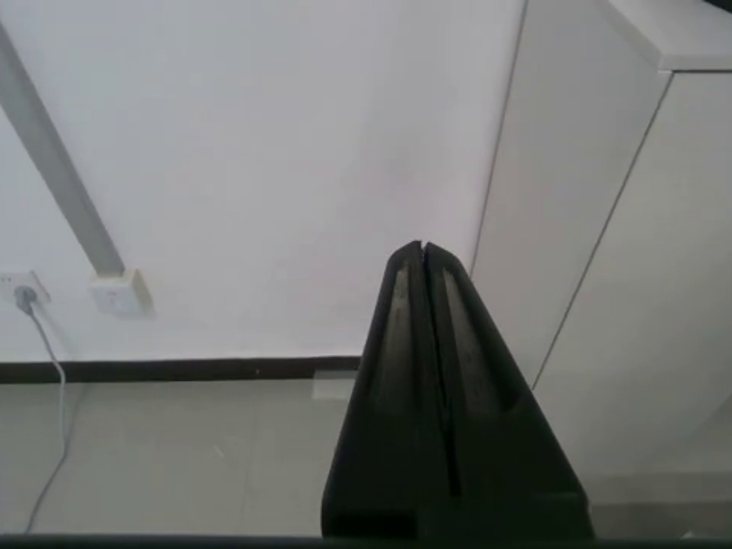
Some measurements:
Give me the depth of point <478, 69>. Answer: From where the picture was taken, point <478, 69> is about 51.7 cm away.
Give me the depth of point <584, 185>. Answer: From where the picture was taken, point <584, 185> is about 35.1 cm away.
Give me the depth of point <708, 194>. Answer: From where the picture was taken, point <708, 194> is about 31.4 cm away.
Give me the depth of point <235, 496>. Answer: From where the picture was taken, point <235, 496> is about 77.0 cm away.
